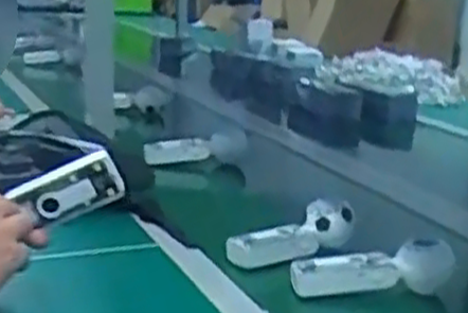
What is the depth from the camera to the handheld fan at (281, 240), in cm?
98.2
